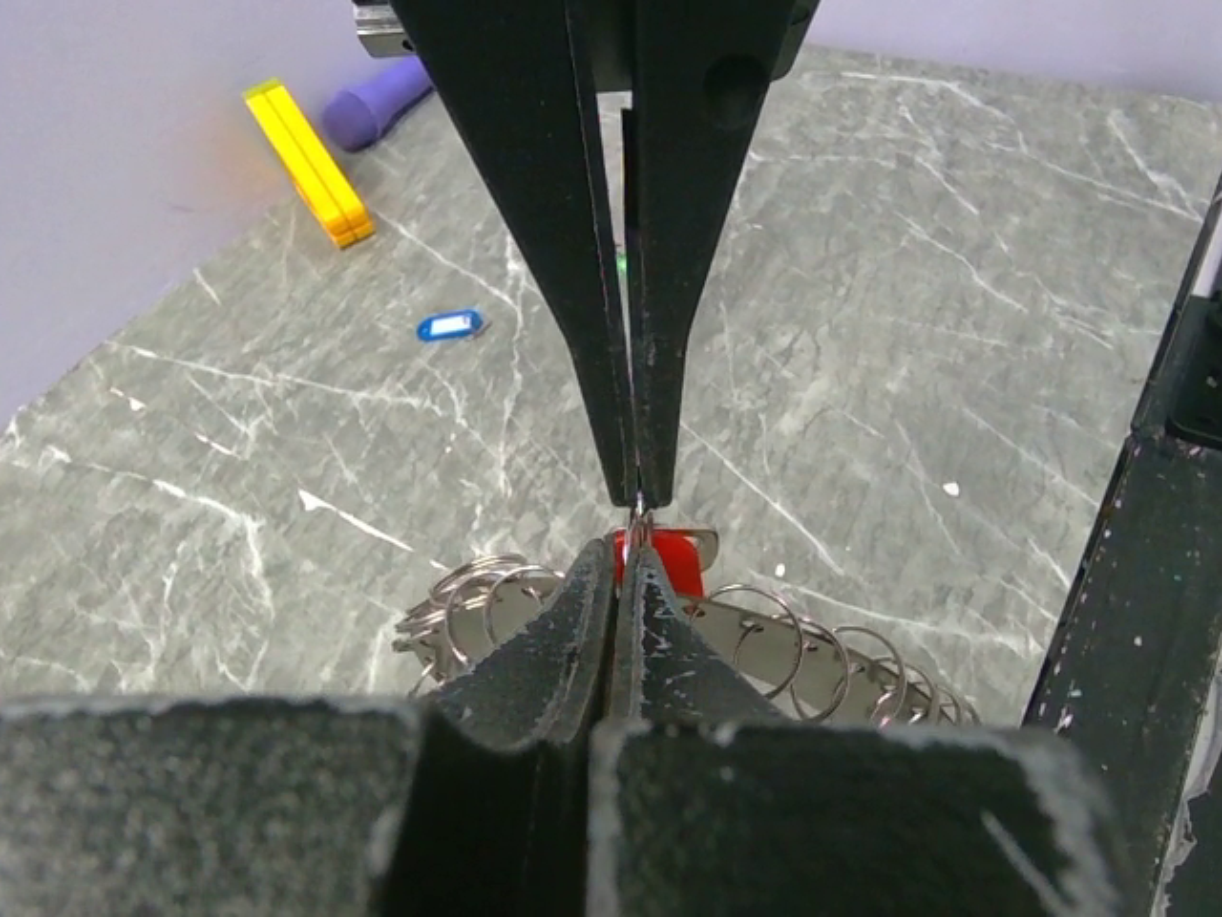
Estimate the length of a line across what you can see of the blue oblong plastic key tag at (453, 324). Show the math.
Real size ≈ 4.9 cm
Edge pixels: (416, 331), (482, 320)
Size in pixels = √((482 - 416)² + (331 - 320)²) = 67 px
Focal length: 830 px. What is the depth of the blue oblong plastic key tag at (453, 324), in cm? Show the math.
Depth = focal length × real size / size in pixels = 830 × 4.9 / 67 = 60.7 cm
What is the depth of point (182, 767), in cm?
3.2
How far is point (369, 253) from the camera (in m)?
0.672
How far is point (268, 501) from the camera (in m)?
0.526
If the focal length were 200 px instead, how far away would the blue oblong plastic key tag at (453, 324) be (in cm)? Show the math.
Depth = focal length × real size / size in pixels = 200 × 4.9 / 67 = 14.6 cm
